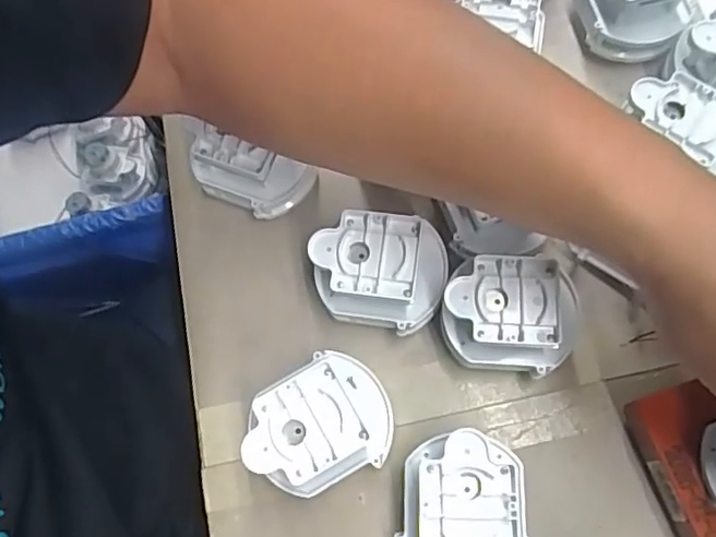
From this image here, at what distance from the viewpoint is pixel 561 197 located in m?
0.23

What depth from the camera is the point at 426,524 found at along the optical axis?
28.0 centimetres

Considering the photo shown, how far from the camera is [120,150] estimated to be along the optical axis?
697 millimetres

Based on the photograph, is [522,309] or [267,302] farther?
[267,302]

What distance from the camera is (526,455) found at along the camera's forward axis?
0.33 metres

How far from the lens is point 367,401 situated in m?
0.32

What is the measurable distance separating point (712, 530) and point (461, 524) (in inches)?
4.76

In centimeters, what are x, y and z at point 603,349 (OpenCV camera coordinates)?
(13.5, 4.5, 34.3)

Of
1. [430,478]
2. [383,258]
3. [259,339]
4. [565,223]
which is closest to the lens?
[565,223]

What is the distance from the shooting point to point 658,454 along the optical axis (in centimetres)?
30.4

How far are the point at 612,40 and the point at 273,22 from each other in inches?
9.48

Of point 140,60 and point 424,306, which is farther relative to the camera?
point 424,306

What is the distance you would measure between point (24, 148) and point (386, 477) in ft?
2.12

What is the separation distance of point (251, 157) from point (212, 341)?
107mm

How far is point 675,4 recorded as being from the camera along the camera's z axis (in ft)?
1.22

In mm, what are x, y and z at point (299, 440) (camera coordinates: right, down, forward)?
(-27, 80, 295)

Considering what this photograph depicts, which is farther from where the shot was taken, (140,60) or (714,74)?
(714,74)

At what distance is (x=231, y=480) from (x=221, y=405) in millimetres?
40

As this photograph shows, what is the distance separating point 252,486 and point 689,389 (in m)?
0.23

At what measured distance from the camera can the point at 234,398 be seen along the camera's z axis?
0.35 meters

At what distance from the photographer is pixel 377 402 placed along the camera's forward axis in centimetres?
31.9

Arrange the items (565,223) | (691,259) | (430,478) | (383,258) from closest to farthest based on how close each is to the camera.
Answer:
1. (691,259)
2. (565,223)
3. (430,478)
4. (383,258)

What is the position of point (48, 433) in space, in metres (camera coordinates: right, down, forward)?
(-0.136, 0.073, 0.282)
